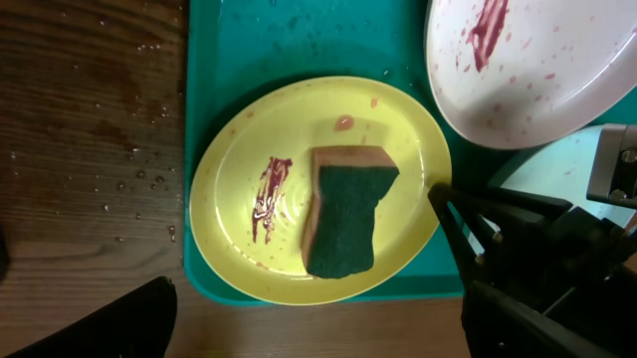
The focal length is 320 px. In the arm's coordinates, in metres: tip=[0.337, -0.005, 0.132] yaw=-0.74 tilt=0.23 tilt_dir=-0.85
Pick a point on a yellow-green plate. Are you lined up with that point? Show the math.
Yellow-green plate: at (284, 124)
Spot straight below the gripper: (272, 139)
Error right in the picture ≈ 0.008 m
Error up in the picture ≈ 0.010 m
Picture right, in the arm's axes = (cos(yaw), sin(yaw)) = (cos(-0.74), sin(-0.74)) = (0.738, -0.674)
Picture up, in the arm's axes = (-sin(yaw), cos(yaw)) = (0.674, 0.738)
Move = error right * picture right + error up * picture up = 0.008 * (0.738, -0.674) + 0.010 * (0.674, 0.738) = (0.013, 0.002) m
New position = tip + move = (0.337, -0.005) + (0.013, 0.002) = (0.350, -0.003) m
Length of the move = sqrt(0.013^2 + 0.002^2) = 0.013 m
Lined up (within 0.02 m)? 0.013 < 0.02, so yes
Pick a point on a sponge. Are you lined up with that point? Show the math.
Sponge: at (354, 170)
Spot straight below the gripper: (272, 139)
Error right in the picture ≈ 0.049 m
Error up in the picture ≈ -0.015 m
Picture right, in the arm's axes = (cos(yaw), sin(yaw)) = (cos(-0.74), sin(-0.74)) = (0.738, -0.674)
Picture up, in the arm's axes = (-sin(yaw), cos(yaw)) = (0.674, 0.738)
Move = error right * picture right + error up * picture up = 0.049 * (0.738, -0.674) + (-0.015) * (0.674, 0.738) = (0.026, -0.044) m
New position = tip + move = (0.337, -0.005) + (0.026, -0.044) = (0.363, -0.049) m
Length of the move = sqrt(0.026^2 + (-0.044)^2) = 0.051 m
Lined up (within 0.02 m)? 0.051 >= 0.02, so no
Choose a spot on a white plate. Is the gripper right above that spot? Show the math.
White plate: at (558, 73)
Spot straight below the gripper: (272, 139)
Error right in the picture ≈ 0.207 m
Error up in the picture ≈ 0.039 m
Picture right, in the arm's axes = (cos(yaw), sin(yaw)) = (cos(-0.74), sin(-0.74)) = (0.738, -0.674)
Picture up, in the arm's axes = (-sin(yaw), cos(yaw)) = (0.674, 0.738)
Move = error right * picture right + error up * picture up = 0.207 * (0.738, -0.674) + 0.039 * (0.674, 0.738) = (0.179, -0.111) m
New position = tip + move = (0.337, -0.005) + (0.179, -0.111) = (0.516, -0.116) m
Length of the move = sqrt(0.179^2 + (-0.111)^2) = 0.211 m
Lined up (within 0.02 m)? 0.211 >= 0.02, so no
